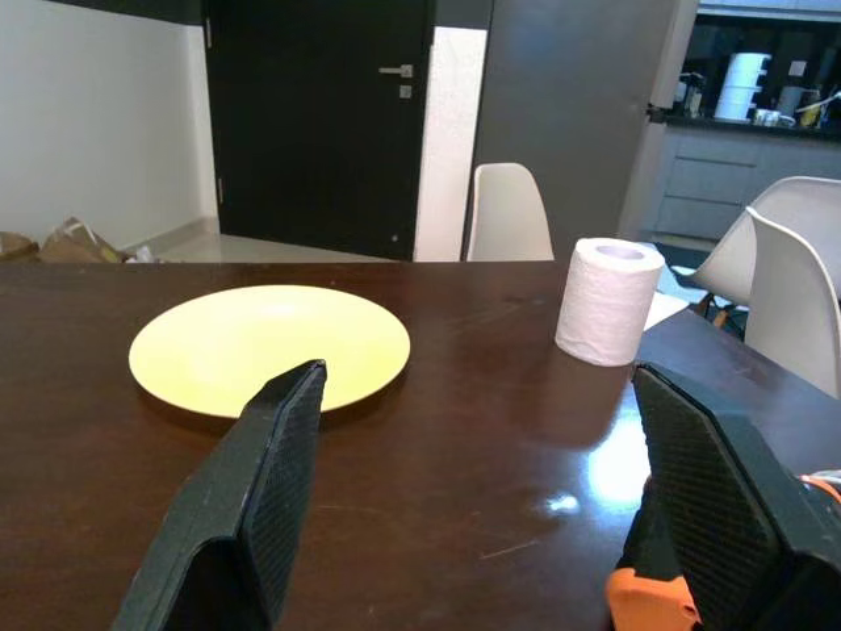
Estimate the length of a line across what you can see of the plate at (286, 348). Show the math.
Real size ~ 21.2 cm
Edge pixels: (129, 360), (409, 339)
Size in pixels = sqrt((409 - 129)**2 + (360 - 339)**2) = 281 px
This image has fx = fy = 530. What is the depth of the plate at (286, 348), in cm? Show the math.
Distance = focal length * real size / size in pixels = 530 * 21.2 / 281 = 40.0 cm
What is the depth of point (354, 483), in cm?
31.1
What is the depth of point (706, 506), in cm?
8.0
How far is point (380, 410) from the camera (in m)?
0.377
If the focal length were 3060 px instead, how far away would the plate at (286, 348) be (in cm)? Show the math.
Distance = focal length * real size / size in pixels = 3060 * 21.2 / 281 = 230.9 cm
